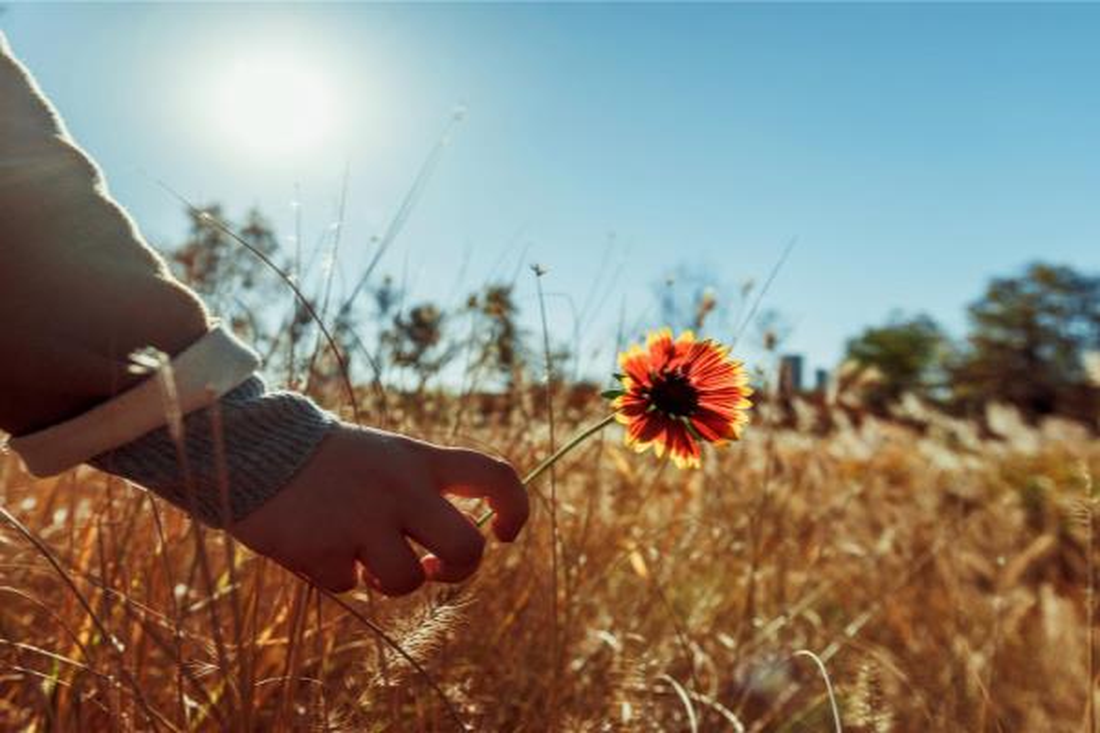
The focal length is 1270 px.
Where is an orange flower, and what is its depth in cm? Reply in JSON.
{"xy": [681, 396], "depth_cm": 46.2}
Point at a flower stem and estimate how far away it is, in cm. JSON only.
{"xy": [556, 459], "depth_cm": 43.1}
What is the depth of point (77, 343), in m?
0.435
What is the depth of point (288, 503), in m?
0.426
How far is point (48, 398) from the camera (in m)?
0.435
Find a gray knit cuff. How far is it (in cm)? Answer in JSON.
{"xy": [226, 453], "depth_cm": 43.3}
